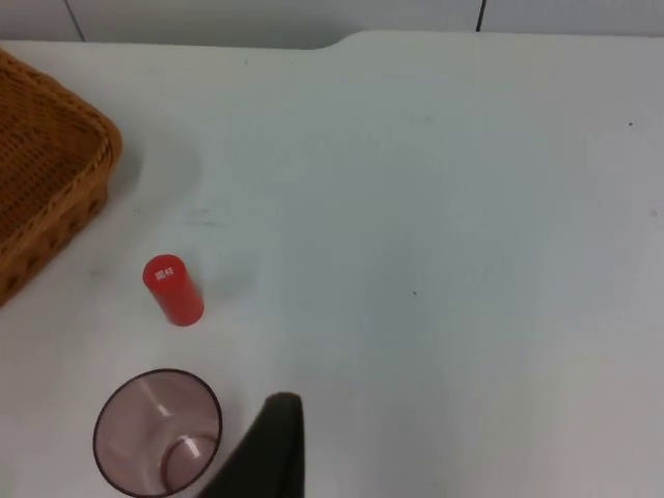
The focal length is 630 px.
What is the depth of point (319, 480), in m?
0.422
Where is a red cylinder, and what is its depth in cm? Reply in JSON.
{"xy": [171, 288], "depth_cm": 43.0}
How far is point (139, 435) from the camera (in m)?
0.391
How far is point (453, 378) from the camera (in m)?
0.455
